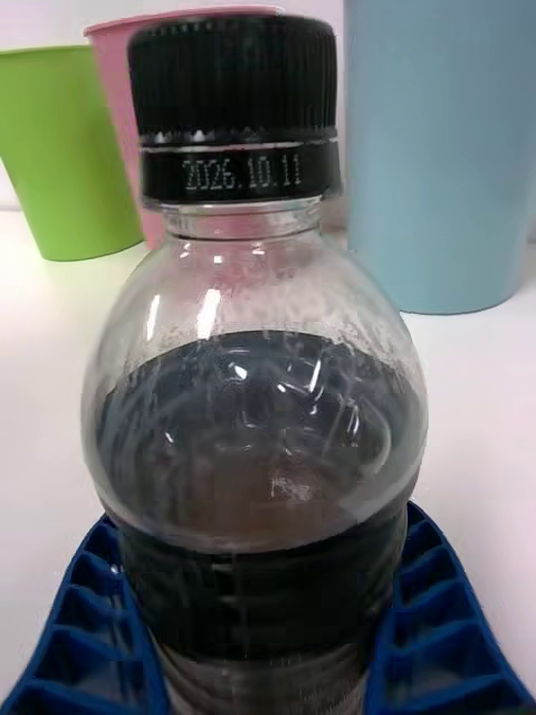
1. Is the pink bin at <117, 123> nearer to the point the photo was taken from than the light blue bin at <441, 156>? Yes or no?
no
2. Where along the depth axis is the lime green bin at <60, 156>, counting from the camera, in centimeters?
It's 49.6 centimeters away.
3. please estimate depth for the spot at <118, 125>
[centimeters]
37.4 centimeters.
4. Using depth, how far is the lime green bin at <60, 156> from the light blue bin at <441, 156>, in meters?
About 0.416 meters.
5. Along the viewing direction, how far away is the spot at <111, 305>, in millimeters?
Roughly 437 millimeters.
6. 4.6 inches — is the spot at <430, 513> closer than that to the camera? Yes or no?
no
